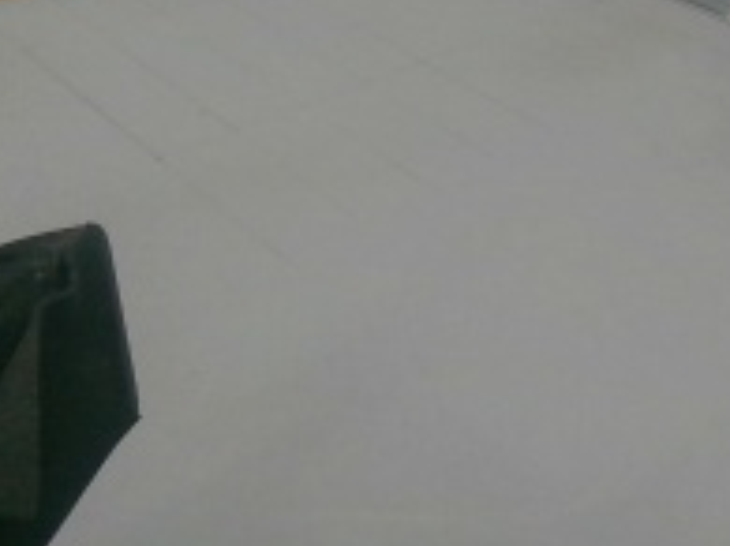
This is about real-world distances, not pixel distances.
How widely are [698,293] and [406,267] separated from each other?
9.0 cm

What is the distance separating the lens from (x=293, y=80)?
0.34m

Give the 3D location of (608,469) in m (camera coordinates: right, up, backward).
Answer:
(0.059, -0.048, -0.190)

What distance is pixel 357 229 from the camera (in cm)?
26.3

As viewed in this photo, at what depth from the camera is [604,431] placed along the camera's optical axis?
19.8cm

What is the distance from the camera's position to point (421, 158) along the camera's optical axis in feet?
0.97

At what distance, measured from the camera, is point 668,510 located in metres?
0.18

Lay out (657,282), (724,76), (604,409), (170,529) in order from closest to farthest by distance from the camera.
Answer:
(170,529) → (604,409) → (657,282) → (724,76)

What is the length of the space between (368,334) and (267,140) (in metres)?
0.10

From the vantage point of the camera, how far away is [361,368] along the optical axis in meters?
0.22

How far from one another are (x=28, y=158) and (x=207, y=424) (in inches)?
5.41

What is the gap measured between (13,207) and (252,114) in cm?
9.0

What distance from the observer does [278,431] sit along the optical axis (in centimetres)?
20.2

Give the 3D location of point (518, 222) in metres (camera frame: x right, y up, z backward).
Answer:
(0.051, 0.017, -0.265)

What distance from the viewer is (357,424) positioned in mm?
202

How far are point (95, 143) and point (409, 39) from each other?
14.4 cm

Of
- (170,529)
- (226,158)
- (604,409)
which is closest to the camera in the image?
(170,529)

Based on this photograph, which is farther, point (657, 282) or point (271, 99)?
point (271, 99)

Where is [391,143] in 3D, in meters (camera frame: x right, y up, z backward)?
(0.011, 0.047, -0.302)

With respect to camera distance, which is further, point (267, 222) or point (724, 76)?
point (724, 76)

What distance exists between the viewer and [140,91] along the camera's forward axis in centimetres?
32.9

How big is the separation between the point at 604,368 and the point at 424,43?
7.96 inches

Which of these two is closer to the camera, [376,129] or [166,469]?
[166,469]
